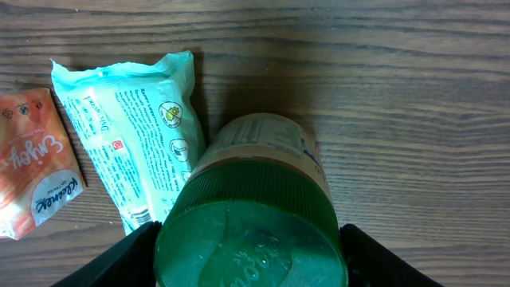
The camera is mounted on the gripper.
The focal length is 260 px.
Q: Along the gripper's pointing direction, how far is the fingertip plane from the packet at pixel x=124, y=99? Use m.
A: 0.050
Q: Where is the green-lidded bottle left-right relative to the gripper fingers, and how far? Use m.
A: 0.001 left
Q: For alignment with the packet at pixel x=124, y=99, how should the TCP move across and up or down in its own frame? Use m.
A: 0.062 left, 0.038 up
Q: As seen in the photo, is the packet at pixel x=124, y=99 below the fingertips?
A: no
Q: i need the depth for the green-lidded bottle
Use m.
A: 0.079
